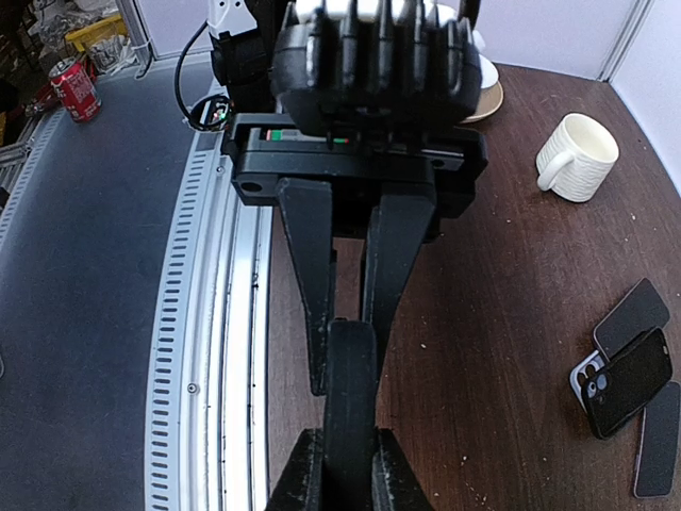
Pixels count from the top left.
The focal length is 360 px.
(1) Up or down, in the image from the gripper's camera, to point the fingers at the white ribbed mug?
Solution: up
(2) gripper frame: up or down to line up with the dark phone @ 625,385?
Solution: down
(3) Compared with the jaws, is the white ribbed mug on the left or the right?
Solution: right
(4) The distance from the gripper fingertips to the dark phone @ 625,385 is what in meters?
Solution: 0.379 m
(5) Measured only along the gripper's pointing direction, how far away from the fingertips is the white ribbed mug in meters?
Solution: 0.330 m
